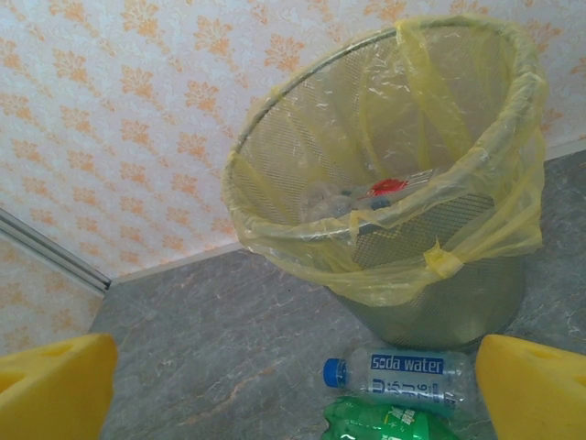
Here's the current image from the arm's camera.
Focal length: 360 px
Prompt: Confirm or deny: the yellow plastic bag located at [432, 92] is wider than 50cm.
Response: no

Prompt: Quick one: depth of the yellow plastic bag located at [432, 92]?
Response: 36.7cm

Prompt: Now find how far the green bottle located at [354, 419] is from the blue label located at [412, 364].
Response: 8.2cm

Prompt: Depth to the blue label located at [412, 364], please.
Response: 36.7cm

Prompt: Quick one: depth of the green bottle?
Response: 36.5cm

